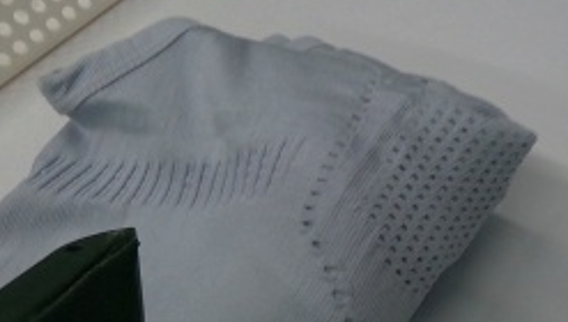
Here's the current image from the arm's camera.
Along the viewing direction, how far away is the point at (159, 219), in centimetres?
The point at (159, 219) sits about 16.1 cm away.
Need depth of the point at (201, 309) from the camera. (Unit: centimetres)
Approximately 12.5 cm.
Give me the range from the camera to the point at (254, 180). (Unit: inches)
It's 5.5 in away.
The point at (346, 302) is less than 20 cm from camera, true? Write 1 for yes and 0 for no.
1
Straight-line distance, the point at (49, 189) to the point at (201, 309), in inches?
Close to 3.4 in.
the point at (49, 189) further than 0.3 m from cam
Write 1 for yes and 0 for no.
0
